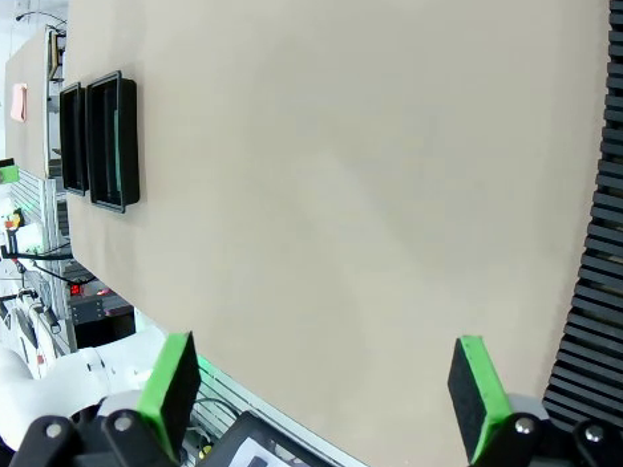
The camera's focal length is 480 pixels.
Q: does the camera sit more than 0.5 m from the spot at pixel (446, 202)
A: nope
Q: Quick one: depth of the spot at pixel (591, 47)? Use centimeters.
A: That's 21 cm.
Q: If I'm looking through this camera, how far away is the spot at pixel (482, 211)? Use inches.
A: About 11 in from the camera.
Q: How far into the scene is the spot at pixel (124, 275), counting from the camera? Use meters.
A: About 0.70 m.
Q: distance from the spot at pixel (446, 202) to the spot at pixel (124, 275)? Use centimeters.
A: About 57 cm, straight-line.
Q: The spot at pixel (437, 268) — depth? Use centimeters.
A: Around 30 cm.
